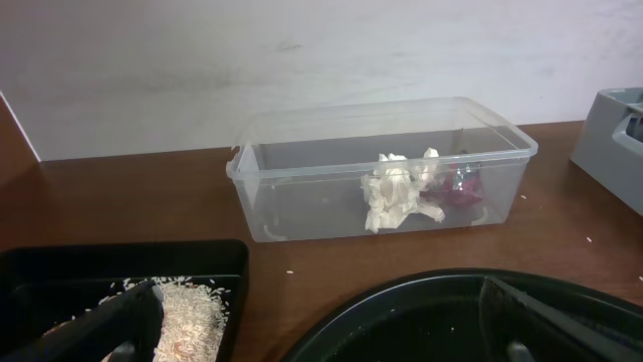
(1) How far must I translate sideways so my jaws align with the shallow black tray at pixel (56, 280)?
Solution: 274 mm left.
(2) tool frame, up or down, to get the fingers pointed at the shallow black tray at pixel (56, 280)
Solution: It's down in the gripper's frame.
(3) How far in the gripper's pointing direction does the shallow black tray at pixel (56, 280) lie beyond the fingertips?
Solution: That'd be 184 mm.
